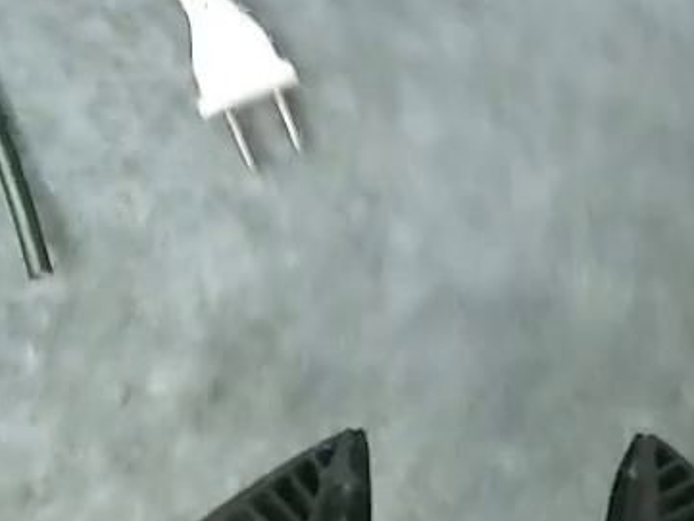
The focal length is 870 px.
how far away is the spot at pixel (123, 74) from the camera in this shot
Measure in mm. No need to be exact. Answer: 223 mm from the camera.
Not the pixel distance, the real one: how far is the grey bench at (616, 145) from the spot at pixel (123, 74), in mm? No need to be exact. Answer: About 126 mm.
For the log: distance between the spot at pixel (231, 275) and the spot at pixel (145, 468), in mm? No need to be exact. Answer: About 50 mm.
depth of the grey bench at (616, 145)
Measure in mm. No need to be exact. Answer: Maybe 228 mm.
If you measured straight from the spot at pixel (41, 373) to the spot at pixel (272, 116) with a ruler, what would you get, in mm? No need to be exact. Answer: I'd say 83 mm.
